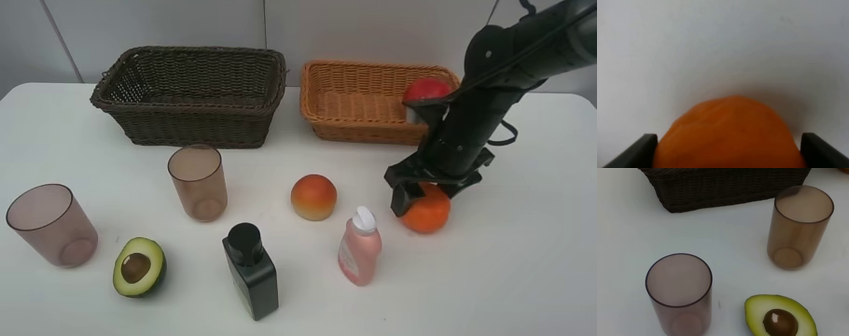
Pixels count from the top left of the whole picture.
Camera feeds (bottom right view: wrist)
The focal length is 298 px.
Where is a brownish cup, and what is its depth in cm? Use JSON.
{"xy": [678, 296], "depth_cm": 39.6}
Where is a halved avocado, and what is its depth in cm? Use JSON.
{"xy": [780, 322], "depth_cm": 34.1}
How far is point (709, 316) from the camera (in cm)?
36.5
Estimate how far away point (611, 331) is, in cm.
39.8
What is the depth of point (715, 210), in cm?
51.9
